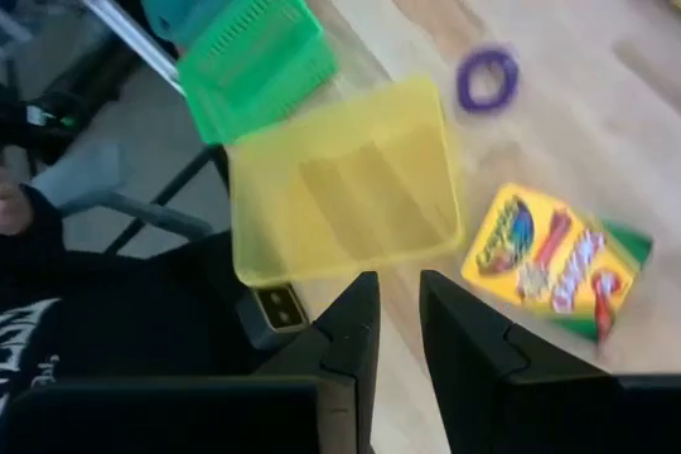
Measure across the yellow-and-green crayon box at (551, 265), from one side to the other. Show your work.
Actual span: about 6.9 cm
Edge pixels: (532, 310), (576, 212)
Span in the image = sqrt((576 - 532)^2 + (310 - 212)^2) = 107 px
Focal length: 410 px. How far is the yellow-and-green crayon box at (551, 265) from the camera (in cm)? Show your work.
Distance = focal length * actual span / span in the image = 410 * 6.9 / 107 = 26.4 cm
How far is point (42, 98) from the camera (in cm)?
59.0
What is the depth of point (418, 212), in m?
0.339
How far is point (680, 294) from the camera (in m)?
0.251
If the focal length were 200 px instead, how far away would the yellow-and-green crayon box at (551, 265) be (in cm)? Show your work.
Distance = focal length * actual span / span in the image = 200 * 6.9 / 107 = 12.9 cm
